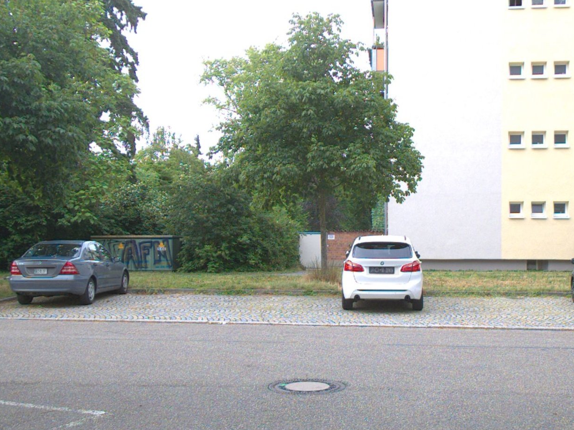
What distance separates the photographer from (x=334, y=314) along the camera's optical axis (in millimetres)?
15556

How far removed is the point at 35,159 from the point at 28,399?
44.4 ft

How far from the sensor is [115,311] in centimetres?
1613

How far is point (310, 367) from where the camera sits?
8335 mm

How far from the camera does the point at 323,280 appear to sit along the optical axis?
2182 centimetres

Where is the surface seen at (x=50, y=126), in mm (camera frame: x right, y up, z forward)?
(-5489, 1967, 17945)

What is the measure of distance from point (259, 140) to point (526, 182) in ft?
47.9

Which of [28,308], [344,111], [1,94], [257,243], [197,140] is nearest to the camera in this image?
[28,308]

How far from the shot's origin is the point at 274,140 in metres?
21.1

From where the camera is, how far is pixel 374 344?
33.7ft

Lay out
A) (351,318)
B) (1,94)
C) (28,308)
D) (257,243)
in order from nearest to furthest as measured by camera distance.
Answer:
(351,318)
(28,308)
(1,94)
(257,243)

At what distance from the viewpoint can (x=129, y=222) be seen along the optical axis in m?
32.2

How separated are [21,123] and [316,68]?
827 cm

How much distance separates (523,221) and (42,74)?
20.1m

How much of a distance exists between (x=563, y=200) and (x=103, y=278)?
20.1 m

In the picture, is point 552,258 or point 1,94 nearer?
point 1,94

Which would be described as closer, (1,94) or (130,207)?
(1,94)

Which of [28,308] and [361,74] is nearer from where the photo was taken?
[28,308]

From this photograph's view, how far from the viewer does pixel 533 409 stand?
636 cm

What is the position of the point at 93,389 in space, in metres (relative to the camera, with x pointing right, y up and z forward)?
(-1.84, -1.59, 7.25)

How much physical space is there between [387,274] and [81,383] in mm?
9359

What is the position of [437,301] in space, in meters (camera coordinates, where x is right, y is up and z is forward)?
(3.61, -1.97, 17.94)

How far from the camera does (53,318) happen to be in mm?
15300
